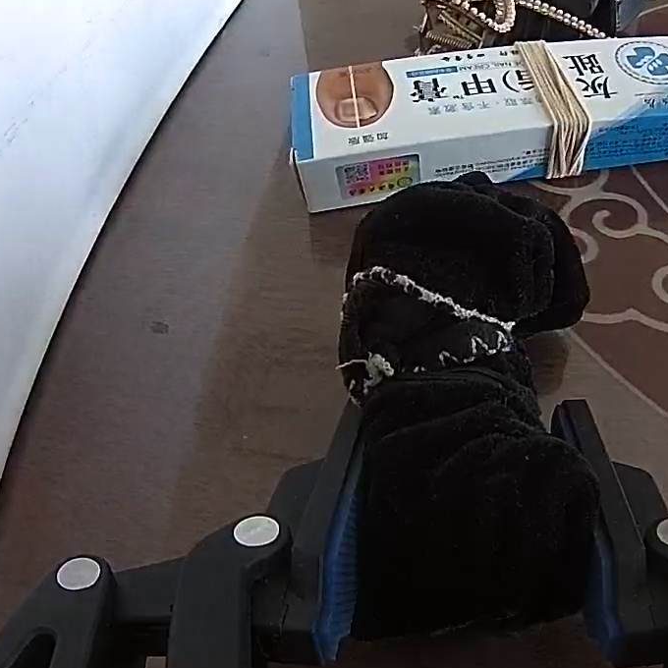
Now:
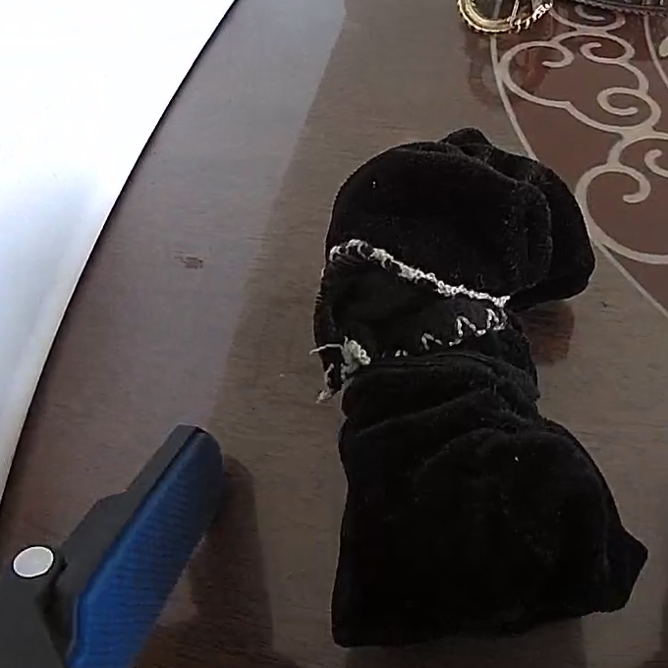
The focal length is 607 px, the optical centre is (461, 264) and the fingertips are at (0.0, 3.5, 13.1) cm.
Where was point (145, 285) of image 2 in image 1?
[114, 349]
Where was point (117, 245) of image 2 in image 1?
[87, 309]
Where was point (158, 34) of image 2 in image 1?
[126, 98]
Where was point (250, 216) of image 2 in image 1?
[213, 283]
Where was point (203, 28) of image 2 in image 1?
[169, 89]
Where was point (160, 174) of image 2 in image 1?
[127, 238]
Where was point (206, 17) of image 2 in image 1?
[172, 78]
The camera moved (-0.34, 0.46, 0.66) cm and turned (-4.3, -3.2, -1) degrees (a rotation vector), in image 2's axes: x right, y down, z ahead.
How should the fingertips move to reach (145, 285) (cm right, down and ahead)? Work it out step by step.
In image 1: (114, 349)
Lens distortion: too large to triangulate
Depth ≈ 14.1 cm
Right of the camera ≈ -8.1 cm
Down from the camera ≈ 0.5 cm
From the fingertips = (right, down, depth) - fingertips = (-8.1, 0.5, 14.1) - (0.0, 3.5, 13.1) = (-8.1, -3.0, 1.0) cm
Between the fingers? no
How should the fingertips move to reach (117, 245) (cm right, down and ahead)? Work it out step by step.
In image 1: (87, 309)
Lens distortion: too large to triangulate
Depth ≈ 14.9 cm
Right of the camera ≈ -9.6 cm
Down from the camera ≈ -0.5 cm
From the fingertips = (right, down, depth) - fingertips = (-9.6, -0.5, 14.9) - (0.0, 3.5, 13.1) = (-9.6, -4.0, 1.8) cm
Between the fingers? no
